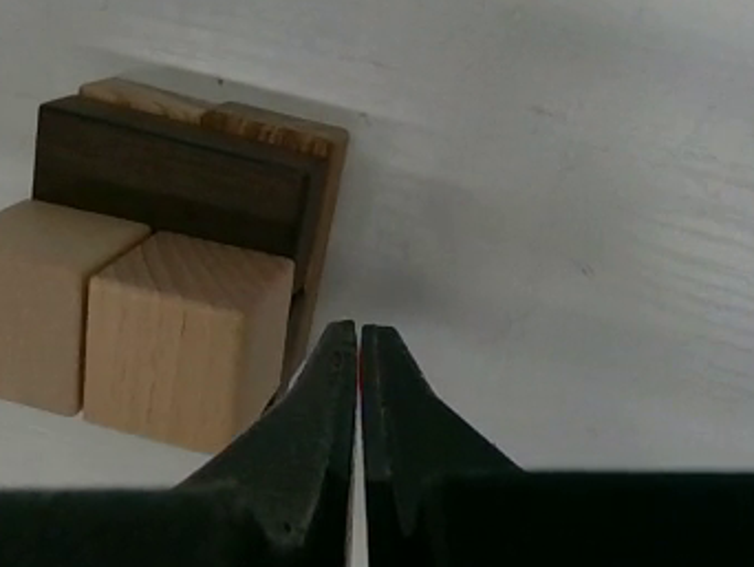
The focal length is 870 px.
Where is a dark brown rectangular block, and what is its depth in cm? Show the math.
Pixel: (175, 177)
Edges: (163, 229), (190, 124)
Size in pixels = √((190 − 163)² + (229 − 124)²) = 108 px
Physical size ≈ 2.2 cm
Distance from the camera = focal length × physical size ÷ size in pixels = 870 × 2.2 ÷ 108 = 17.7 cm
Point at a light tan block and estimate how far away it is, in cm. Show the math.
Pixel: (14, 272)
Edges: (0, 398), (51, 206)
Size in pixels = √((51 − 0)² + (398 − 206)²) = 199 px
Physical size ≈ 3.8 cm
Distance from the camera = focal length × physical size ÷ size in pixels = 870 × 3.8 ÷ 199 = 16.6 cm
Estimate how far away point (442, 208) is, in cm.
19.4
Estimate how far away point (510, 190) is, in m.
0.189
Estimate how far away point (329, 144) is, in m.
0.184
